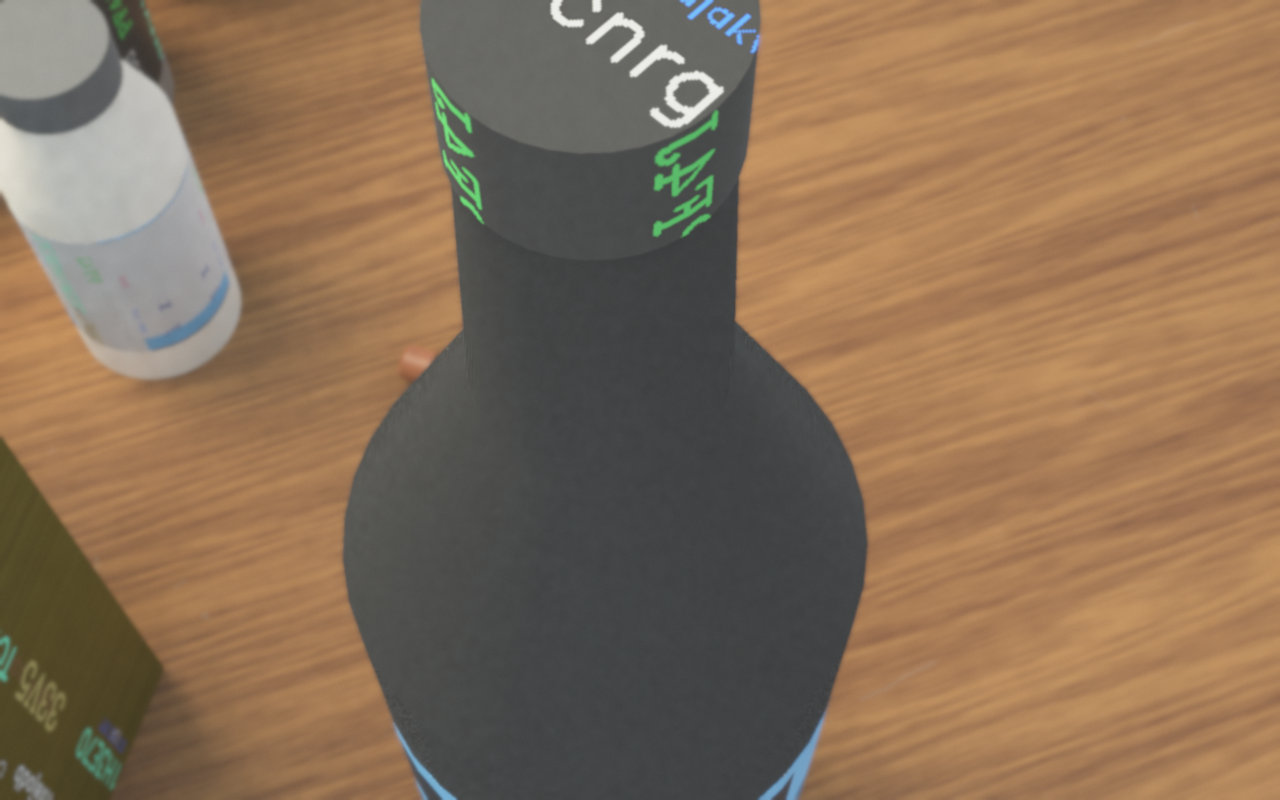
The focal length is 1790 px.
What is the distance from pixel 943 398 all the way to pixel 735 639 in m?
0.26

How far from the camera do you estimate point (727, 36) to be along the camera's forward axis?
156mm

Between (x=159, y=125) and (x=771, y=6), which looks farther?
(x=771, y=6)

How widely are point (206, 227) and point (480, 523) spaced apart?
25.7 centimetres

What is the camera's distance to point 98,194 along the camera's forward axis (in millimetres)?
408

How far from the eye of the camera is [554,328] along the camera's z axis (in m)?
0.18

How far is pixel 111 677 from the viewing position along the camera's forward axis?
0.41m

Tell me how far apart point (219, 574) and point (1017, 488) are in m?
0.21

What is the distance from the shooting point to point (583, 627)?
8.75 inches

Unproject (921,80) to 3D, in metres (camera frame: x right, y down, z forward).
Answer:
(0.083, -0.094, 0.528)

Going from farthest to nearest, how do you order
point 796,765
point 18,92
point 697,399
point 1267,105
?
point 1267,105
point 18,92
point 796,765
point 697,399

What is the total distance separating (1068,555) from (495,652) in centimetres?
26.3

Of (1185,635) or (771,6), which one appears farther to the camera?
(771,6)

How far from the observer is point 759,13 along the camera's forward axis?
0.517 feet

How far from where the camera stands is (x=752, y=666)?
23.6cm

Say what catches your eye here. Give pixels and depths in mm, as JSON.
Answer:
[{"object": "bottle", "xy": [602, 436], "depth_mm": 197}]

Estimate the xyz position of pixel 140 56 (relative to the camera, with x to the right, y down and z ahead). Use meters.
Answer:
(-0.137, -0.094, 0.491)

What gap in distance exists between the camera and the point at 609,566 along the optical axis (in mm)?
216
